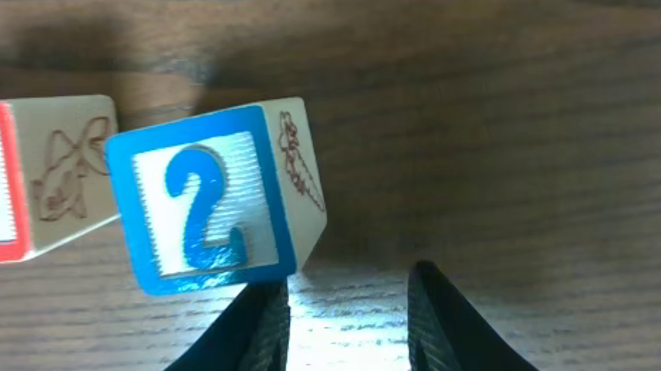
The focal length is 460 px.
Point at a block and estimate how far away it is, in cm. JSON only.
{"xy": [213, 172], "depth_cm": 7.5}
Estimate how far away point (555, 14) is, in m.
0.095
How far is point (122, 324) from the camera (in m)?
0.115
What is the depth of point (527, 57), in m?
0.096
